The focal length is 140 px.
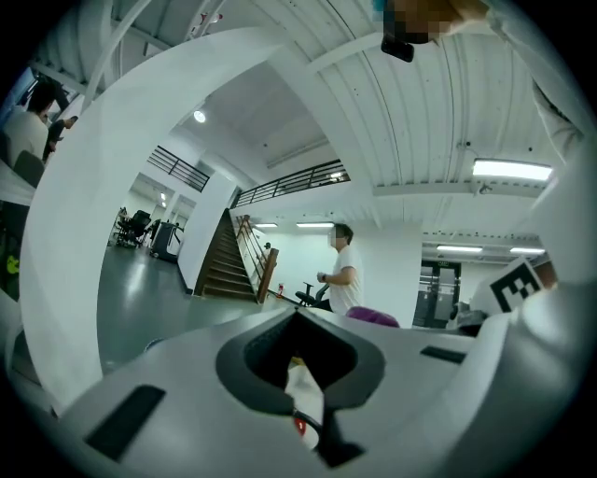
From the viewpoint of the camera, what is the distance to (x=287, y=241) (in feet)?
14.561

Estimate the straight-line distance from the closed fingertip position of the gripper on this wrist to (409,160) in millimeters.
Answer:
2231

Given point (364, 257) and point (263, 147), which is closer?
point (364, 257)

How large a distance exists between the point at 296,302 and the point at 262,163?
18.620ft

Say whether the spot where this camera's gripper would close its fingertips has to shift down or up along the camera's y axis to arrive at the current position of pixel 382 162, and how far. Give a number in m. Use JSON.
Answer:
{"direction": "up", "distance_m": 1.085}

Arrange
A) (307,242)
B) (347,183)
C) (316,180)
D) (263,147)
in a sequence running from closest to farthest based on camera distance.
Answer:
(347,183) < (316,180) < (307,242) < (263,147)

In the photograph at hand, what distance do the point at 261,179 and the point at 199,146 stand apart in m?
2.896

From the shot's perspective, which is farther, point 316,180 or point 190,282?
point 316,180

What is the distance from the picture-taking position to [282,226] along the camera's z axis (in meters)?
4.804

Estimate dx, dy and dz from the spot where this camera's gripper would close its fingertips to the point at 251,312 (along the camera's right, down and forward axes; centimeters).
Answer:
(-75.5, 116.8, 198.3)

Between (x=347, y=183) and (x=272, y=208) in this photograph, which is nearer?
(x=347, y=183)

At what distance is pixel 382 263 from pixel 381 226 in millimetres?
852

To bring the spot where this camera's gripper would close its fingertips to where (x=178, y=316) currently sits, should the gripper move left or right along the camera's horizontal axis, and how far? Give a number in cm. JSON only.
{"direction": "left", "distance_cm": 128.2}

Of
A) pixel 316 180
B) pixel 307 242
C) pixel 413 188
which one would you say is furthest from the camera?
pixel 307 242

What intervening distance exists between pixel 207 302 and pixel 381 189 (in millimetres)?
3213

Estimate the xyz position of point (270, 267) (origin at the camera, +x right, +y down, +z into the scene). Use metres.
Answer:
(-0.568, 0.623, 2.894)

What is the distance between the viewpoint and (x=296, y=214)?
3750 millimetres

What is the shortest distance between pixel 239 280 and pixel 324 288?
183.8cm

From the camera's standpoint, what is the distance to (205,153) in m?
4.320

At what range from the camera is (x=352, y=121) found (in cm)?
120.8

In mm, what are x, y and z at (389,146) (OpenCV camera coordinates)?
(1132, -1127, 1362)

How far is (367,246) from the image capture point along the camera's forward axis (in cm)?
301.8

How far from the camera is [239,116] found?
3.719 meters

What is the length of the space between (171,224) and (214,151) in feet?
10.510

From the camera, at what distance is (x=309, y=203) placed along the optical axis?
10.029 feet

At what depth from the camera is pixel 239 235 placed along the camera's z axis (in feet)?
13.694

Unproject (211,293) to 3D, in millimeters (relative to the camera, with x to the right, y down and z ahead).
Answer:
(-1456, 948, 2087)
